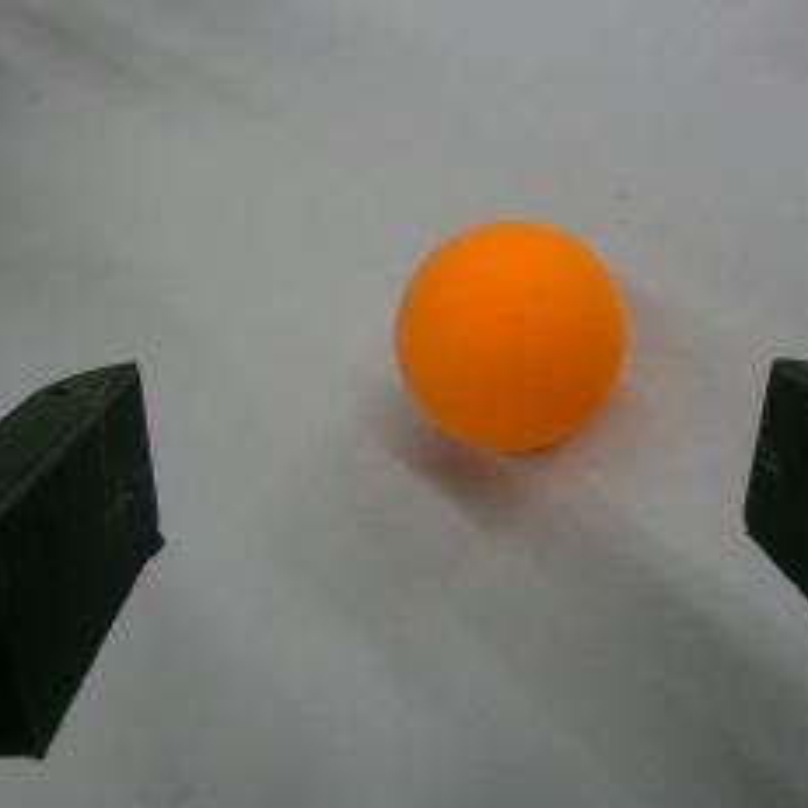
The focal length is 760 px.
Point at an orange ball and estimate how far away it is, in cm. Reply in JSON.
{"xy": [508, 330], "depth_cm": 12.1}
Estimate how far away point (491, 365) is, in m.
0.121
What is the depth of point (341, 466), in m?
0.152
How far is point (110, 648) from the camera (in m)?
0.144
